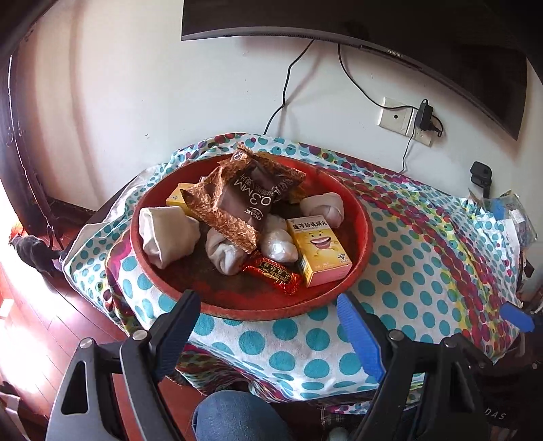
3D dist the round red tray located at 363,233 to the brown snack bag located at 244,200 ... 6.3 in
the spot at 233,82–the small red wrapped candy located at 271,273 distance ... 20.6 in
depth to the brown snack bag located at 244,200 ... 8.8 in
